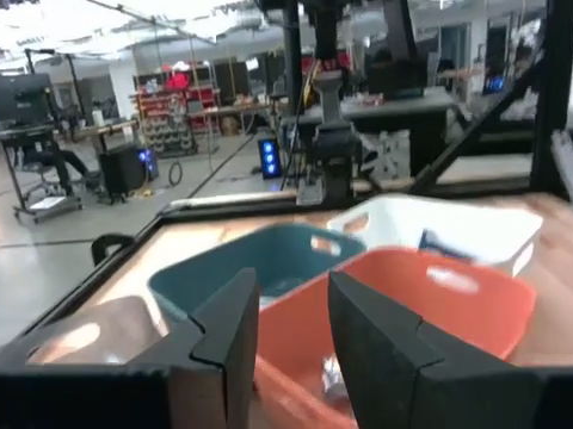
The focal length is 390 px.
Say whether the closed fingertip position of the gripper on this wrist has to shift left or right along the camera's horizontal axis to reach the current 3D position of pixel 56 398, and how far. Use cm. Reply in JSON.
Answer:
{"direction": "left", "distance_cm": 2.3}

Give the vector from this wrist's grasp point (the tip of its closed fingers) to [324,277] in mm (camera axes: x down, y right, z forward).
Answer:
(31, 28, 206)

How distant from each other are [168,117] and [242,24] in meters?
1.203

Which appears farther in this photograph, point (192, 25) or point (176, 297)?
point (192, 25)

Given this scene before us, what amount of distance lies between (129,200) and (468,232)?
272.8cm

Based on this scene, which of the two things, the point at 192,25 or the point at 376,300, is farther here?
the point at 192,25

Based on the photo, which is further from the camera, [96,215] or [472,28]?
[472,28]

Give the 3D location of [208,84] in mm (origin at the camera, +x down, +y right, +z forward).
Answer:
(-1373, -827, 4016)

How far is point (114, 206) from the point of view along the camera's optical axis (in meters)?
2.721

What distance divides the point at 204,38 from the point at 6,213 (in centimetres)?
247.9

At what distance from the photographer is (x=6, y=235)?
95.20 inches

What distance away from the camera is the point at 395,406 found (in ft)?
0.221

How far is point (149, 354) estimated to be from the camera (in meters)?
0.061

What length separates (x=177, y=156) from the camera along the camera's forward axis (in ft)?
12.750

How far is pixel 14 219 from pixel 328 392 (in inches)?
122.51

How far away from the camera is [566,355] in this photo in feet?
0.923

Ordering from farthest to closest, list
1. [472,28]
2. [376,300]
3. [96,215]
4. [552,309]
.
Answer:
[472,28] → [96,215] → [552,309] → [376,300]

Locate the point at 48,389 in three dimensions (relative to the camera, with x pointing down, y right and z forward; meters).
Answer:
(0.016, -0.022, 0.034)

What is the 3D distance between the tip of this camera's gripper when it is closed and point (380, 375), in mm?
41

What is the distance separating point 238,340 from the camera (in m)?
0.071

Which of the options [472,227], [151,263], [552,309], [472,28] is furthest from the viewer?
[472,28]

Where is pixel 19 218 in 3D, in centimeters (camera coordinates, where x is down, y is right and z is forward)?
(3.0, -194.6, 266.1)

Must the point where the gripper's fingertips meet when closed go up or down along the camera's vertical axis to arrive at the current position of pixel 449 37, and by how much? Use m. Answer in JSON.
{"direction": "up", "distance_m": 1.553}

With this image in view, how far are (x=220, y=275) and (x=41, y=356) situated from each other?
17.6 cm

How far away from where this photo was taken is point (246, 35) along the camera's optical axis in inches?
153.75

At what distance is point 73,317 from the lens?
304 mm

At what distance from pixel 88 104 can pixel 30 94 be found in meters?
0.707
